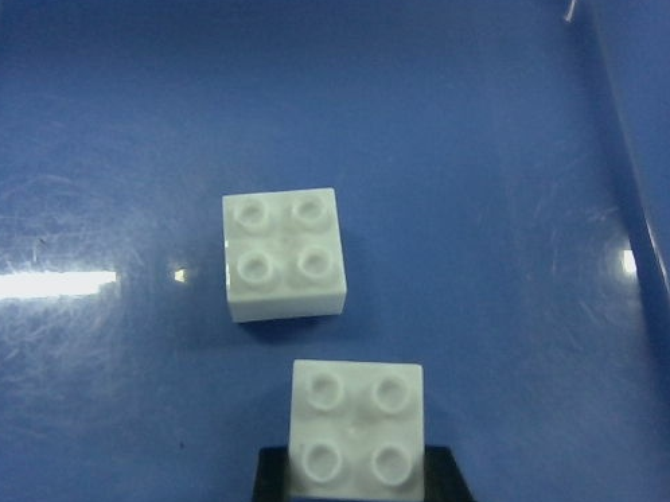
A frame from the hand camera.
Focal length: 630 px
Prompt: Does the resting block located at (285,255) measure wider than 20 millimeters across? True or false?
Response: True

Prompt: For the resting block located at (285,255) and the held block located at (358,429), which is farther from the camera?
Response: resting block

